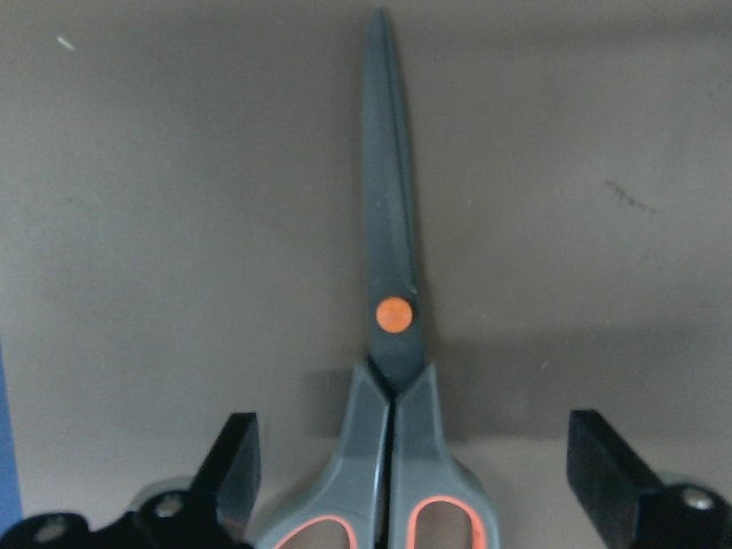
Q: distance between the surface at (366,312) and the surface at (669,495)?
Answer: 8.7 cm
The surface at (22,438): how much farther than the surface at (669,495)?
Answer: Roughly 6.2 cm.
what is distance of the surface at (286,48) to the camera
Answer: It's roughly 14.7 cm from the lens.
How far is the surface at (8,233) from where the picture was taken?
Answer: Roughly 15.7 cm.
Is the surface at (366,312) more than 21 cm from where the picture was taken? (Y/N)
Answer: N
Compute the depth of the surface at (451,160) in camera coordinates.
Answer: Estimated at 15.0 cm.
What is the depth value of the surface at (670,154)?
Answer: Around 14.8 cm.
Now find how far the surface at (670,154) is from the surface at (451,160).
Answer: Somewhere around 6.1 cm.
